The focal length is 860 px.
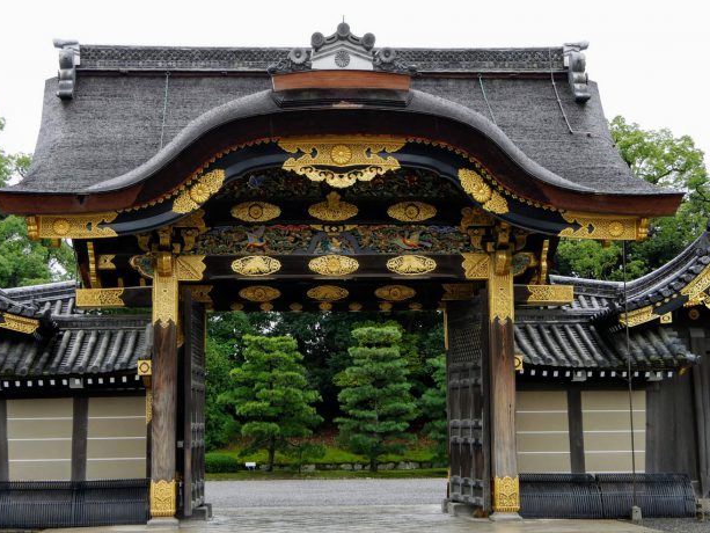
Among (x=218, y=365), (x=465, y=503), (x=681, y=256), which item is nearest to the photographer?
(x=465, y=503)

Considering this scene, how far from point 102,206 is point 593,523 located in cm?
672

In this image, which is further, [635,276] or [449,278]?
[635,276]

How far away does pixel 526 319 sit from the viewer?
501 inches

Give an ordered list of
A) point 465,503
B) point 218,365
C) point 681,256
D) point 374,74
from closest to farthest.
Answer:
point 374,74 < point 465,503 < point 681,256 < point 218,365

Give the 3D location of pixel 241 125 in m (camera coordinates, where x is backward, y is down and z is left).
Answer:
(-9.36, -1.53, 1.24)

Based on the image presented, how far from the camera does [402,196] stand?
10.6 meters

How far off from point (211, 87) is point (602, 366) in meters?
6.84

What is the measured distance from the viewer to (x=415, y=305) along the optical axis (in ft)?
40.8

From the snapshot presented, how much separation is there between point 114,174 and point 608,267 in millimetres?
24997

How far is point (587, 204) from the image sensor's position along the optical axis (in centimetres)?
982

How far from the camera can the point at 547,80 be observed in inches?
521

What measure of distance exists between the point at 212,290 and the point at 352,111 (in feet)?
11.1

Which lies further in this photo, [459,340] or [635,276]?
[635,276]

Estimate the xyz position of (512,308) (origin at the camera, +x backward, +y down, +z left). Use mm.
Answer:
(-10452, 508, -1892)

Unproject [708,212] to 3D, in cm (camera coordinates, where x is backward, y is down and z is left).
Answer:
(-3289, -202, -1325)

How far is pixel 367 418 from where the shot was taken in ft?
90.9

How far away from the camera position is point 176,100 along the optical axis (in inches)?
492

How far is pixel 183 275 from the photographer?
10.2 m

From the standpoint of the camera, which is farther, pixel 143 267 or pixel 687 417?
pixel 687 417

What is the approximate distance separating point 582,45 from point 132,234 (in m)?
7.58

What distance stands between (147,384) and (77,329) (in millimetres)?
2432

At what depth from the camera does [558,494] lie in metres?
10.9
